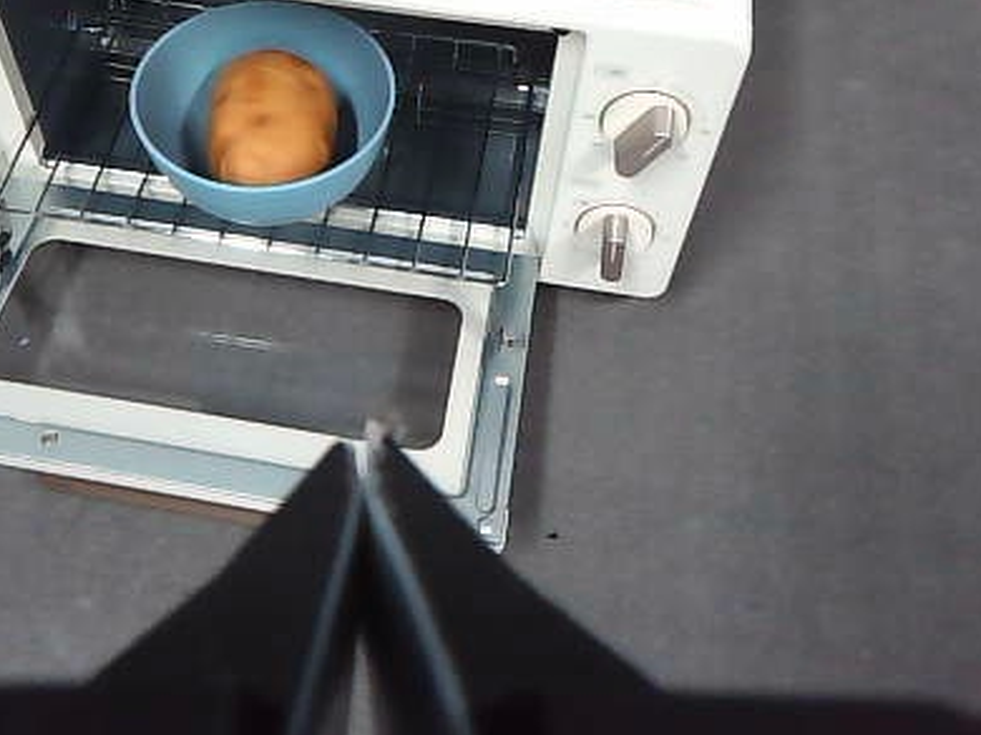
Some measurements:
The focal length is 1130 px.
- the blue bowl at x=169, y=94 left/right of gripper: left
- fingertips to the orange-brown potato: 14.4 inches
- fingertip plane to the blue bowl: 15.9 inches
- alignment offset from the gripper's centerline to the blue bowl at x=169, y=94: left 3.7 inches and down 2.0 inches
